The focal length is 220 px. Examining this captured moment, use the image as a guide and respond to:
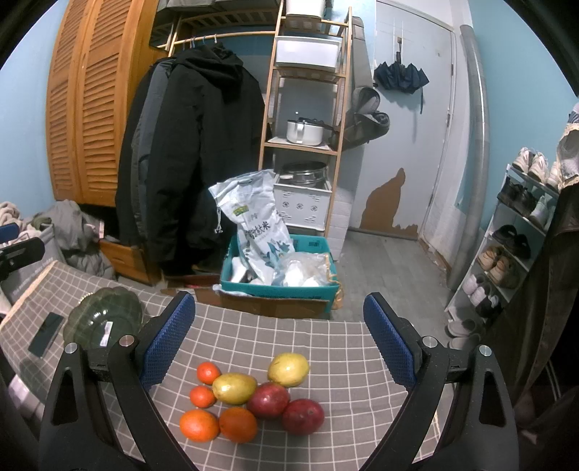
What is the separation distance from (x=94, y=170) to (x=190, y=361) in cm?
90.9

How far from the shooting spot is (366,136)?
0.780 meters

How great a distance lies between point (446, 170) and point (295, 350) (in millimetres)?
1745

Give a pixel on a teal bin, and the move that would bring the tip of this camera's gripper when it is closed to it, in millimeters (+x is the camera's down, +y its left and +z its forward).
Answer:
(279,291), offset (124, 4, 494)

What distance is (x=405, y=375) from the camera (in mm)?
62

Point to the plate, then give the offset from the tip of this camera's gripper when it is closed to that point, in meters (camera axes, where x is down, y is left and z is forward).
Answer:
(103,321), offset (0.181, 0.445, 0.270)

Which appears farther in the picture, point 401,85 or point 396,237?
point 396,237

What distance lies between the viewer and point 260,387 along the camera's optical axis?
304mm

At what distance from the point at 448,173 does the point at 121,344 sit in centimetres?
194.7

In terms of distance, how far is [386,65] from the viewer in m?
1.052

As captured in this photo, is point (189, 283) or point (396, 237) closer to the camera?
point (189, 283)

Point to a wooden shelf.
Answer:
(304, 109)

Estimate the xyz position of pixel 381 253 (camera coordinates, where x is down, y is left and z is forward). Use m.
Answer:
(0.137, -0.740, 1.510)

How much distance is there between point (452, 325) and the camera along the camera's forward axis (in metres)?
0.837

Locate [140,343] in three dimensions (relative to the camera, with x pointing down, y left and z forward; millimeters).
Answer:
(42, 54, 66)

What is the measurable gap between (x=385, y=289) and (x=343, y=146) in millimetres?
830

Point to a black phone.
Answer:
(46, 334)

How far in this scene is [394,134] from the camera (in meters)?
1.356

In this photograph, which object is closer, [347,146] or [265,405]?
[265,405]

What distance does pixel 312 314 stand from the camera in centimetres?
68.8

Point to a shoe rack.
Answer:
[514, 246]

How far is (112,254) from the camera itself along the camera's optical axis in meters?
0.917
